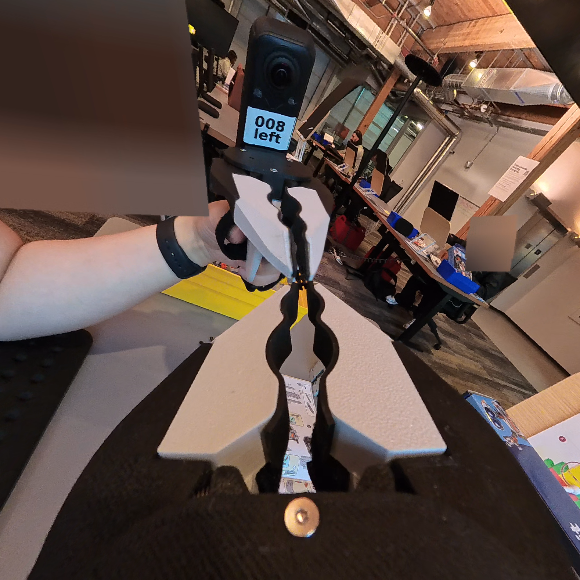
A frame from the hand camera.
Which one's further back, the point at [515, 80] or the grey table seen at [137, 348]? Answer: The point at [515, 80] is farther.
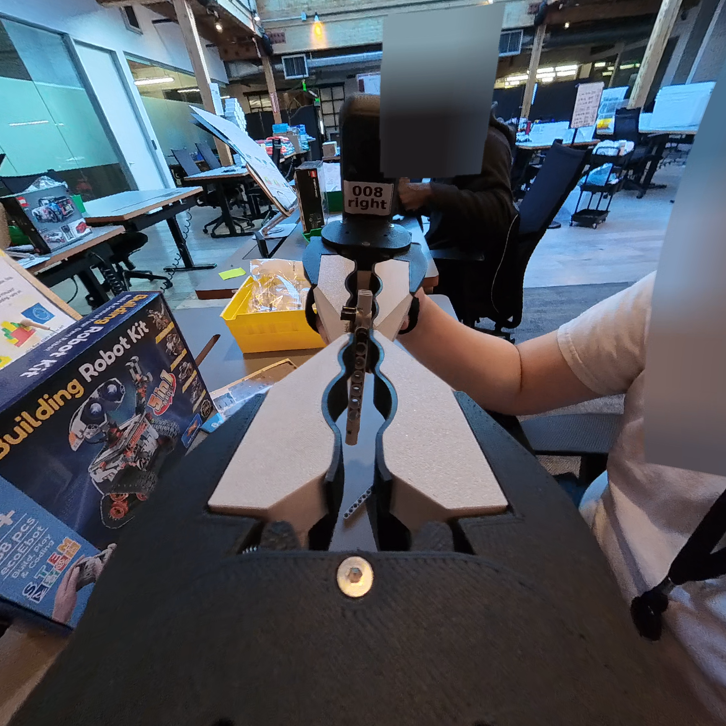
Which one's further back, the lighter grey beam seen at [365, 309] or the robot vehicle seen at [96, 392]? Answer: The robot vehicle is farther.
